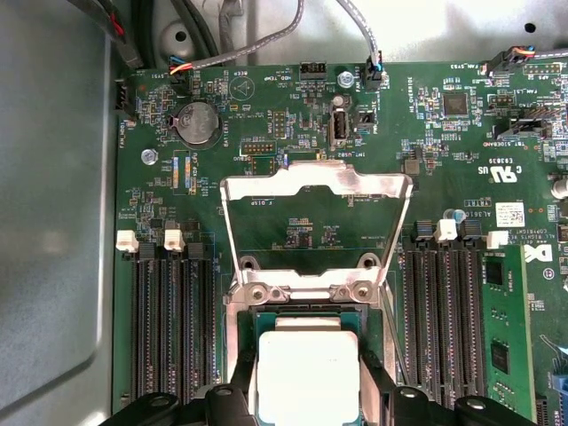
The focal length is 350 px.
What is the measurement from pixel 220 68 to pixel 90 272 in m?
0.111

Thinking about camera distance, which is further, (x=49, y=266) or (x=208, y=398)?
(x=49, y=266)

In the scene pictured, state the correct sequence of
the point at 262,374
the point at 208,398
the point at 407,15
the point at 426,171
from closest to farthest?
1. the point at 208,398
2. the point at 262,374
3. the point at 426,171
4. the point at 407,15

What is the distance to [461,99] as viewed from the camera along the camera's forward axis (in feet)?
0.545

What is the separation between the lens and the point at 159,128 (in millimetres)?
169

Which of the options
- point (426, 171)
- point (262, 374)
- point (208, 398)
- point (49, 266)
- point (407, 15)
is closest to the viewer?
point (208, 398)

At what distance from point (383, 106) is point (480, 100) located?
0.046 meters

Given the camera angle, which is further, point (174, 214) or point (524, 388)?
point (174, 214)

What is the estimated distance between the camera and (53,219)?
0.127m

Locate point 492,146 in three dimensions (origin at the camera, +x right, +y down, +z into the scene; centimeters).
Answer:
(9.9, -3.4, 16.5)

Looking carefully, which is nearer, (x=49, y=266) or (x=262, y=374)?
(x=49, y=266)

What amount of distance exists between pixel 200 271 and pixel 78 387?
2.57 inches

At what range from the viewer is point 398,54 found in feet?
0.605

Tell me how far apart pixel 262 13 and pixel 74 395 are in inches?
7.88

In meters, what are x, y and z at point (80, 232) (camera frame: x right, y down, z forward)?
(-0.083, 0.006, 0.143)

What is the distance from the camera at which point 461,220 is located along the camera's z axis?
0.525 ft

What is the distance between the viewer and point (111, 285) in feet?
0.530

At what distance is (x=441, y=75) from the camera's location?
0.168 meters

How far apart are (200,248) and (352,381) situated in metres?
0.083

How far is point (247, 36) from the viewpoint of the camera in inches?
7.43

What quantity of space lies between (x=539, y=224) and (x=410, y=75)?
0.092m

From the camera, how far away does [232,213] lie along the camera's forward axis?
6.51 inches

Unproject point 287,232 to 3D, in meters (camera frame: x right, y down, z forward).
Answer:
(0.002, 0.007, 0.164)
